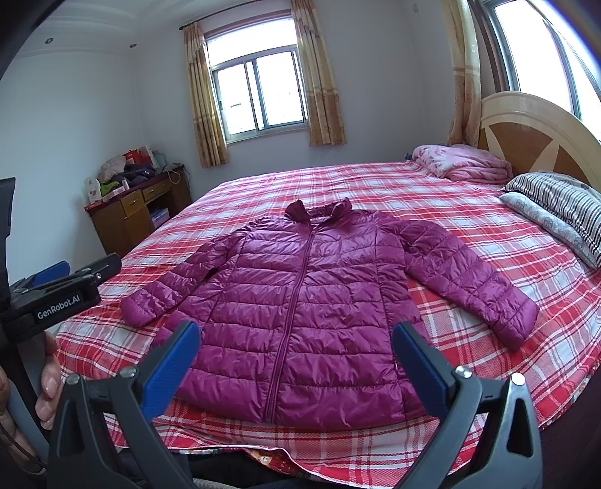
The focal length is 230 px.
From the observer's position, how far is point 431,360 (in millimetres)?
77

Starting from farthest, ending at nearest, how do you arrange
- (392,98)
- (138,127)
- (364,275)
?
(138,127) → (392,98) → (364,275)

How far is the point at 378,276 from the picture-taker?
1.224ft

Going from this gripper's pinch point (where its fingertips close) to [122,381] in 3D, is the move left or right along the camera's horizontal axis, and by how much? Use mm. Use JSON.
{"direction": "left", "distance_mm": 66}

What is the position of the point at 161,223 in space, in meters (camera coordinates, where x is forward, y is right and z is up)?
(2.103, -1.383, 0.347)

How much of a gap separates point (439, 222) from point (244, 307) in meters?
0.56

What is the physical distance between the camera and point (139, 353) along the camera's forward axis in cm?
32.2

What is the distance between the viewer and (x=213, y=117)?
208.3cm

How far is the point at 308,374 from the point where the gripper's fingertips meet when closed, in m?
0.17

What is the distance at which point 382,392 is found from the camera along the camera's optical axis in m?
0.22

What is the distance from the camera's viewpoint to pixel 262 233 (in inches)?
23.28

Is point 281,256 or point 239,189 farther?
point 239,189

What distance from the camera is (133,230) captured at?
1.68 meters

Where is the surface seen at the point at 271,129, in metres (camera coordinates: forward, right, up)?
(2.220, -0.249, 1.384)

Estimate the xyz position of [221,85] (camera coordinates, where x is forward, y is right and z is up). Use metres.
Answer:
(2.021, -0.838, 1.981)

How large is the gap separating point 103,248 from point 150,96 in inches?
77.77

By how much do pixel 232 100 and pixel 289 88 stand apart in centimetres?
66.2

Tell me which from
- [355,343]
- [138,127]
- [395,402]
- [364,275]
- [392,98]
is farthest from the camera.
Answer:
[138,127]

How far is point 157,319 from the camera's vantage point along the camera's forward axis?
39.7 cm

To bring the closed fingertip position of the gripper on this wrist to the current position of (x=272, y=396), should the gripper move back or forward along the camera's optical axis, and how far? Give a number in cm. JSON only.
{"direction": "forward", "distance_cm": 11.1}

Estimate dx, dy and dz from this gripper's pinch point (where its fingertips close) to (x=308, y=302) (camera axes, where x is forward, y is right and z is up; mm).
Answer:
(235, 23, -37)

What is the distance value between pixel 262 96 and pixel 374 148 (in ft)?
4.39

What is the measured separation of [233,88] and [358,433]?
9.530ft

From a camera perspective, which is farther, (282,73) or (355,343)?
(282,73)

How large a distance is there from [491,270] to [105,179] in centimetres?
267.7

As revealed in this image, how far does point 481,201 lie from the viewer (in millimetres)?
645

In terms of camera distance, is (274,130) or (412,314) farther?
(274,130)
